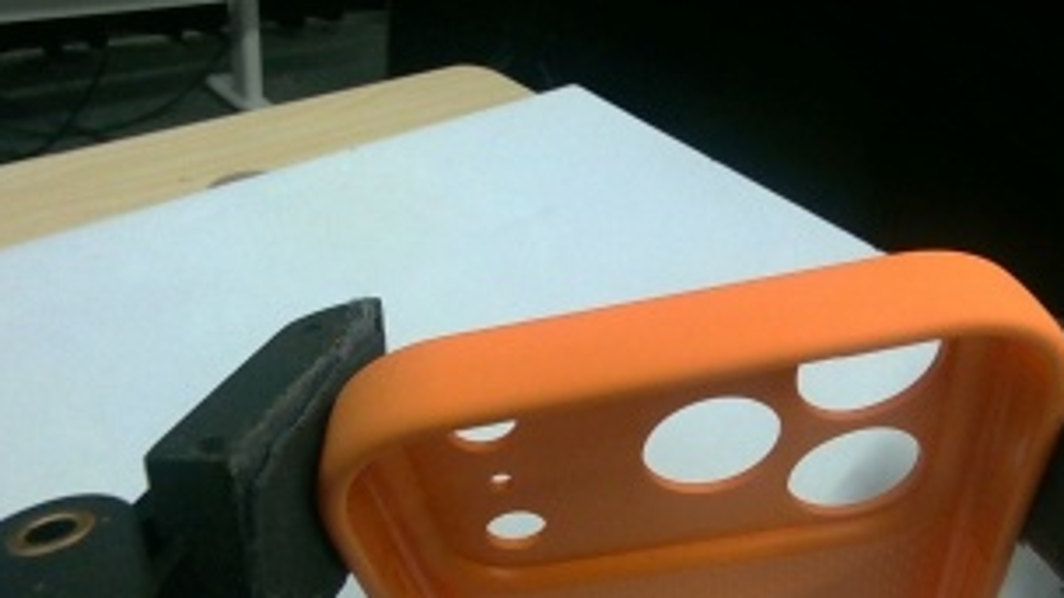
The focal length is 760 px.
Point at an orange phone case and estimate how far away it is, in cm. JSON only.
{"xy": [691, 596], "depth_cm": 9.8}
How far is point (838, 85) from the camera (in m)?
1.082
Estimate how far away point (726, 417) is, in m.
0.325
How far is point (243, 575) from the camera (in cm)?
6.7
